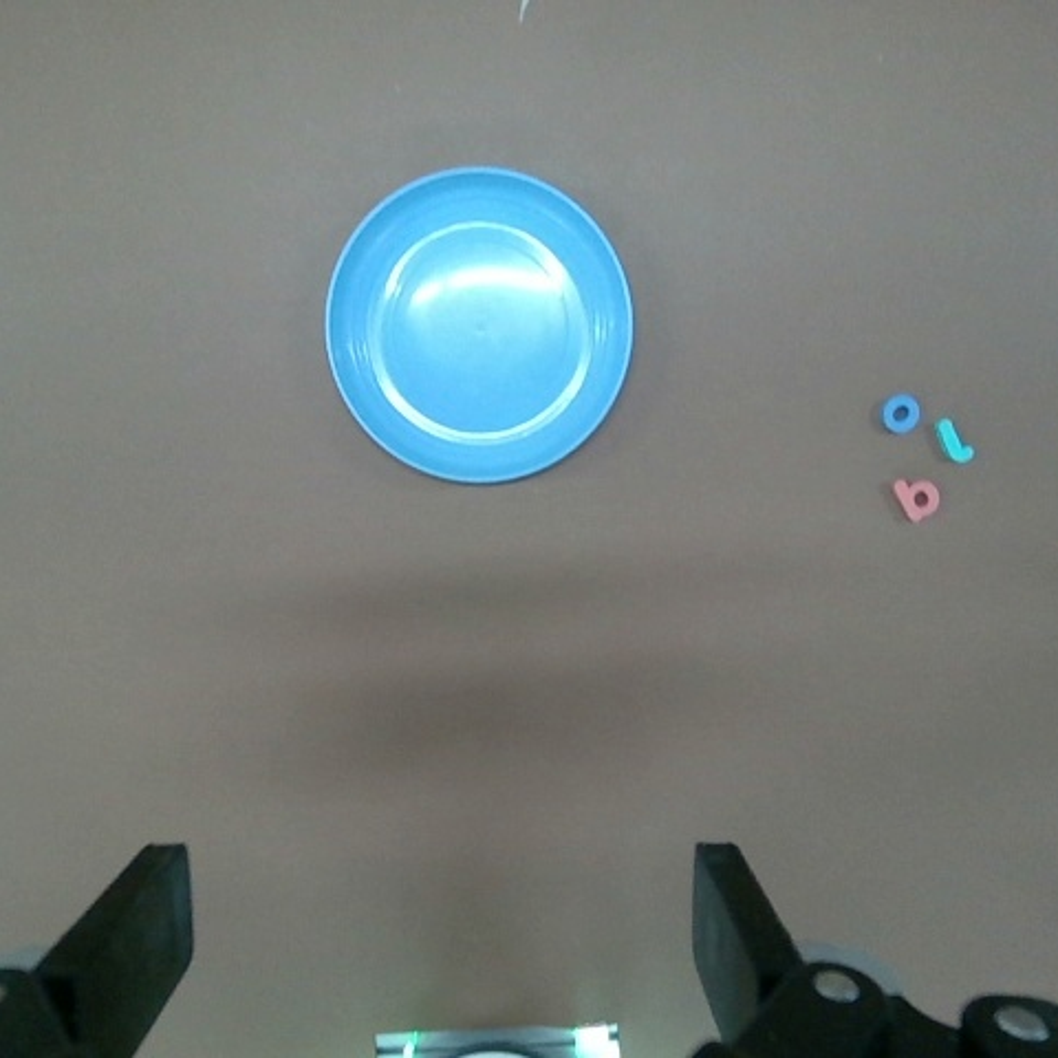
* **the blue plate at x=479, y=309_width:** 19.6 centimeters
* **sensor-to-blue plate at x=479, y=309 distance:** 56.6 centimeters
